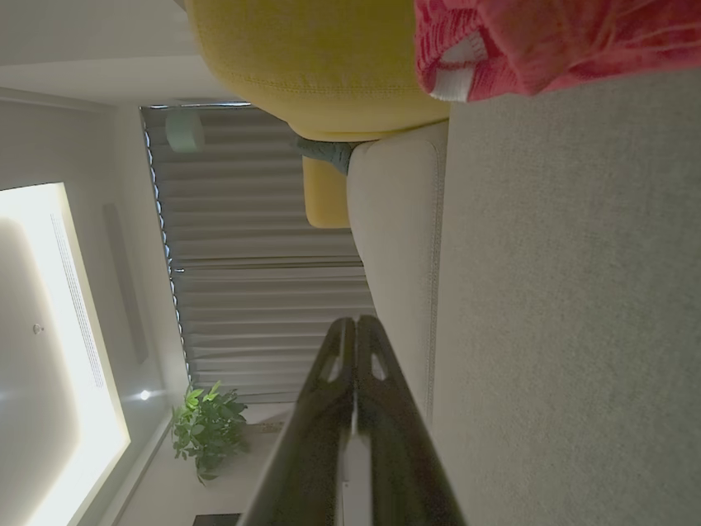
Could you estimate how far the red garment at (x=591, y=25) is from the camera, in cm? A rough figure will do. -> 10 centimeters.
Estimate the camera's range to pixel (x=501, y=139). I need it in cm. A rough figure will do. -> 26 centimeters.
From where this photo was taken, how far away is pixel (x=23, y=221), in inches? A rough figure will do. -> 98 inches.
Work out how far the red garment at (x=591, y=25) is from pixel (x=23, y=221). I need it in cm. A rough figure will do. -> 318 centimeters.
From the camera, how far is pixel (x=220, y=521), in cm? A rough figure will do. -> 284 centimeters.
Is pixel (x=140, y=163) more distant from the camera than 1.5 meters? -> Yep.
